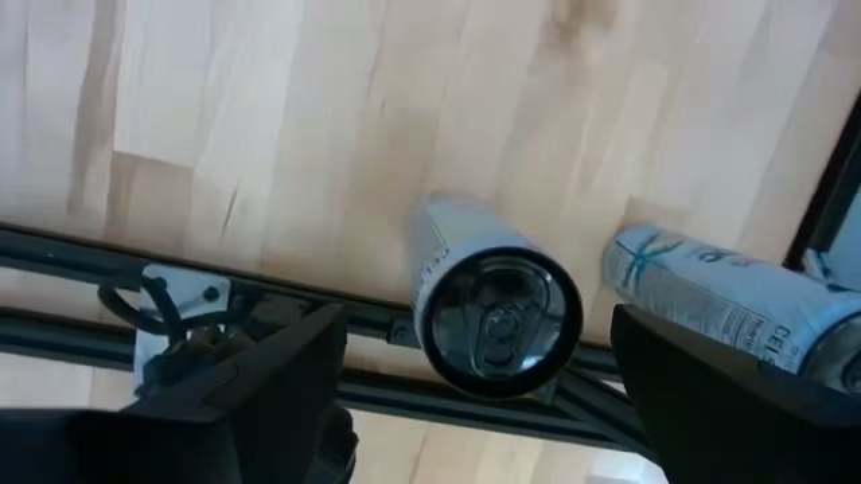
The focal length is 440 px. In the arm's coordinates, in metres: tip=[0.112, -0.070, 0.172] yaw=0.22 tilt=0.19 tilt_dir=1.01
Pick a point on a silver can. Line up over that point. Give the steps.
Silver can: pixel (498, 316)
Spot straight below the gripper: (451, 282)
Error right in the image ≈ 0.017 m
Error up in the image ≈ -0.013 m
Image right, in the arm's axes = (cos(yaw), sin(yaw)) = (cos(0.22), sin(0.22)) = (0.976, 0.218)
Image up, in the arm's axes = (-sin(yaw), cos(yaw)) = (-0.218, 0.976)
Move = error right × image right + error up × image up = 0.017 × (0.976, 0.218) + (-0.013) × (-0.218, 0.976) = (0.019, -0.009) m
Target = tip + move = (0.112, -0.070) + (0.019, -0.009) = (0.131, -0.079) m
Distance to move = √(0.019² + (-0.009)²) = 0.021 m
Lined up before moving (within 0.02 m)? 0.021 ≥ 0.02, so no
